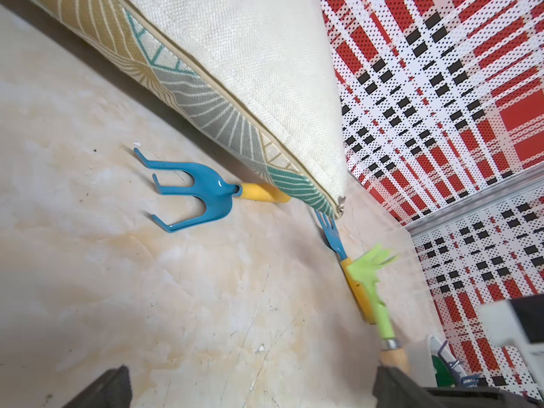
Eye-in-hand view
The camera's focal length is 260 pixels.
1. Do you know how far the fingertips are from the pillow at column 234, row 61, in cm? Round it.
20
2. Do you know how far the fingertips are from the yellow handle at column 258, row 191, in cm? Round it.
25
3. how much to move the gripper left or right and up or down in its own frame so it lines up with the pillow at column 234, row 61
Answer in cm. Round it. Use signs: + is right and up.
(-1, 11)
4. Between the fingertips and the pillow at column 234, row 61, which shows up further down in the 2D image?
the fingertips
